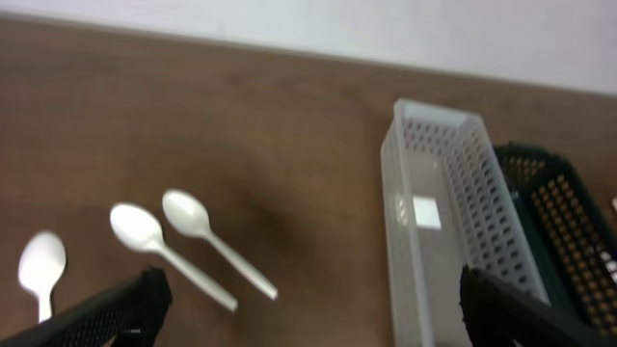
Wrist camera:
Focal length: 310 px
> In the photo, does the white plastic spoon located at (x=43, y=255) appear to the left of the hand?
yes
> How far must the end effector move forward until its tips are level with the white plastic spoon located at (x=43, y=255)?
~170 mm
> Is the gripper more to the left than the white basket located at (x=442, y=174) is?
yes
> Teleop check — nudging the hand 200 mm forward, would it still be short of the white basket?
yes
